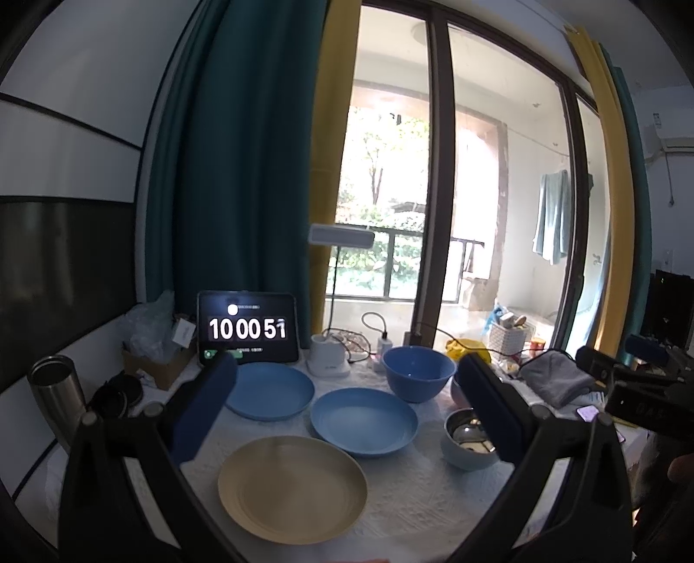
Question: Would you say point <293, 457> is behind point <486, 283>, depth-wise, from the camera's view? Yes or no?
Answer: no

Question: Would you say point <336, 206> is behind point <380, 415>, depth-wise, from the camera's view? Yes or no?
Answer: yes

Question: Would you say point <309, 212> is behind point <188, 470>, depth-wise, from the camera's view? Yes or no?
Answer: yes

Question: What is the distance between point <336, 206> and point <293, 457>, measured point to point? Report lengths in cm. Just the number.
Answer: 53.9

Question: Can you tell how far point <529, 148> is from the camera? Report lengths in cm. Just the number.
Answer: 165.7

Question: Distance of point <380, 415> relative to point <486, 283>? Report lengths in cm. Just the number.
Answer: 216.5

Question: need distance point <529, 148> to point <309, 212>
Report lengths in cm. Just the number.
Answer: 218.2

